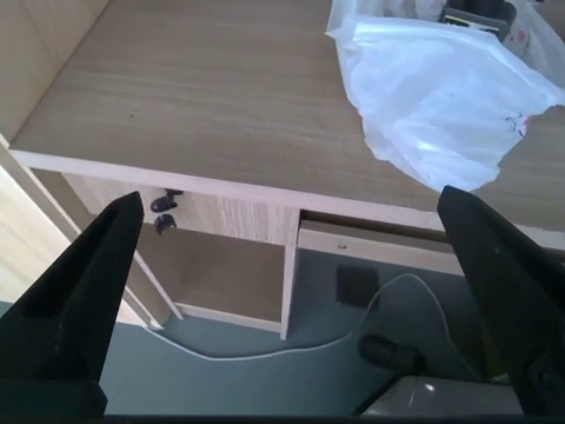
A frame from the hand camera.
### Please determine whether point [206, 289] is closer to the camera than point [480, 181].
No

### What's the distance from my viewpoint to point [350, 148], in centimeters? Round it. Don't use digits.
Thirty-eight centimetres

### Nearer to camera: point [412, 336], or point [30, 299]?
Point [30, 299]

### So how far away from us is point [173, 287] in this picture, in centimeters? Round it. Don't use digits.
Eighty-four centimetres

